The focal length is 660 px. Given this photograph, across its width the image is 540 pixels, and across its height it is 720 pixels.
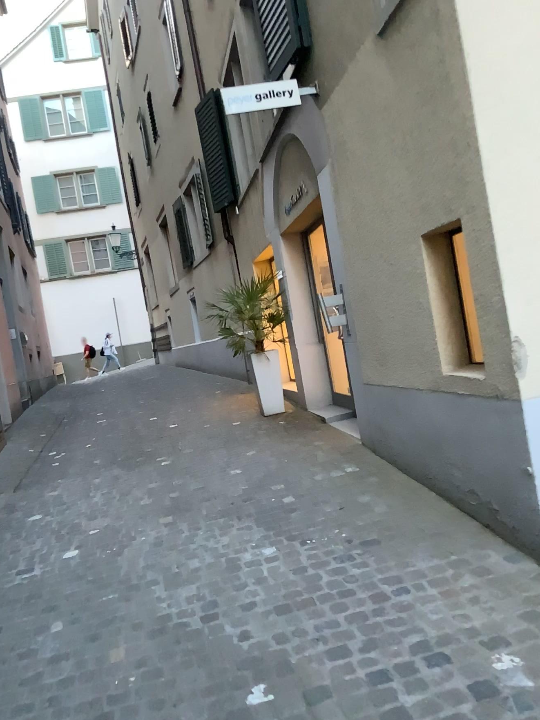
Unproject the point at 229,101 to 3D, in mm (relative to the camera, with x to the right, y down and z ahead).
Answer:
(-302, -1924, 4828)

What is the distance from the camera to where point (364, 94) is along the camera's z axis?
12.6 ft

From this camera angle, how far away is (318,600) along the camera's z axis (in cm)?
277

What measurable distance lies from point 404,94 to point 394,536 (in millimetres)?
2253

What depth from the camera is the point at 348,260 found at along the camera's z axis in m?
4.67

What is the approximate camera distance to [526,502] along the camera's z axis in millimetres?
2795

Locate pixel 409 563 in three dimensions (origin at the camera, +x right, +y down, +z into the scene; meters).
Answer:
(0.63, 0.92, 2.97)

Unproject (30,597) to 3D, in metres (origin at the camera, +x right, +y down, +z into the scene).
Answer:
(-1.20, 1.18, 3.31)

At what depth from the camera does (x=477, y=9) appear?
2717 millimetres

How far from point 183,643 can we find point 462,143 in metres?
2.37

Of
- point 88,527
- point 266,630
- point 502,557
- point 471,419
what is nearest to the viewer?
point 266,630

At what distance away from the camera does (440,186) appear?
314 centimetres

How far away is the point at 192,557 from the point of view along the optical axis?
3.43 meters

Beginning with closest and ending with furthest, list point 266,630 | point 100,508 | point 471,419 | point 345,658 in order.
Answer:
point 345,658 → point 266,630 → point 471,419 → point 100,508

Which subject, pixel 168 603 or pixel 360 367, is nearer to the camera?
pixel 168 603

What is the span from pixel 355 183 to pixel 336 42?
2.98ft

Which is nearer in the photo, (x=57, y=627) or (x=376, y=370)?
(x=57, y=627)

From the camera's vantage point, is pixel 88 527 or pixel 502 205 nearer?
pixel 502 205

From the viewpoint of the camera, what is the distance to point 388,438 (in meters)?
4.54

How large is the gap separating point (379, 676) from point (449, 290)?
6.41ft

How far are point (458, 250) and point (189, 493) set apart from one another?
2.50m

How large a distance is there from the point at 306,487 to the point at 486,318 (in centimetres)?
191

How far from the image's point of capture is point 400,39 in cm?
327
